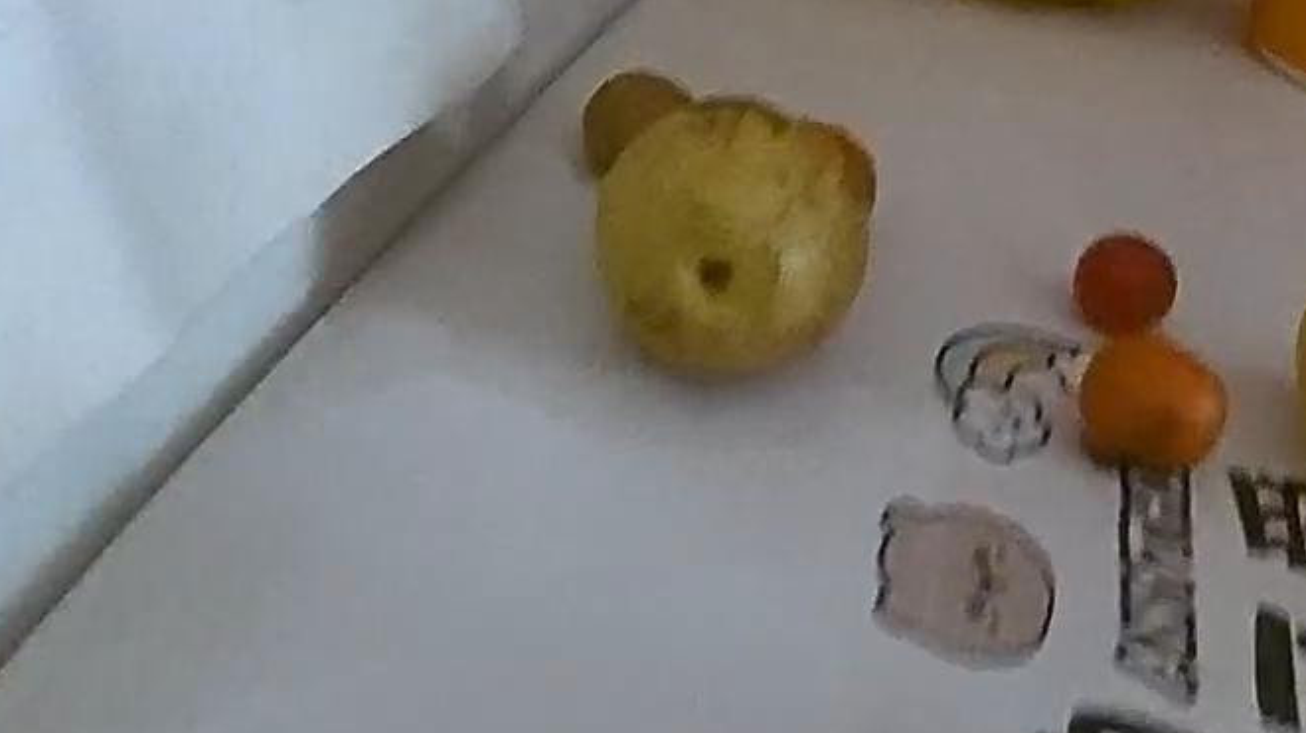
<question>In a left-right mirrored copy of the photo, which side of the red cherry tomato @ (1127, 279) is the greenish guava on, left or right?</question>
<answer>Right</answer>
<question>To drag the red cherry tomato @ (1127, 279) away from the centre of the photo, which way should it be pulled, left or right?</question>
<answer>Right</answer>
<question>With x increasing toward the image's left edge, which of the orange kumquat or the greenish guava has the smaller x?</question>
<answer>The orange kumquat</answer>
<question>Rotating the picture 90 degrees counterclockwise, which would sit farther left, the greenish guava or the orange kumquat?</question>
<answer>The greenish guava</answer>
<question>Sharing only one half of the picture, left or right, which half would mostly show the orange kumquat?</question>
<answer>Right</answer>
